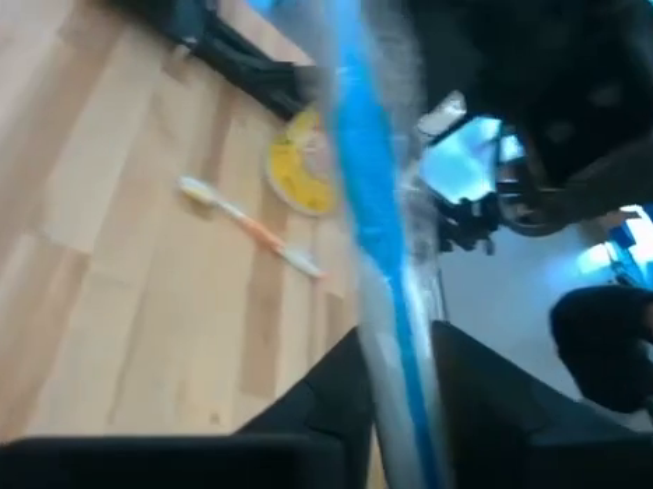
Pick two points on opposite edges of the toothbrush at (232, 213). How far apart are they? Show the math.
True size ≈ 18.5 cm
Opposite edges: (180, 179), (324, 273)
Apparent size = √((324 - 180)² + (273 - 179)²) = 172 px
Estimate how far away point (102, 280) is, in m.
0.334
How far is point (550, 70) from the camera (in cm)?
15.4
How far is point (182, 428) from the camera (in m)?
0.330
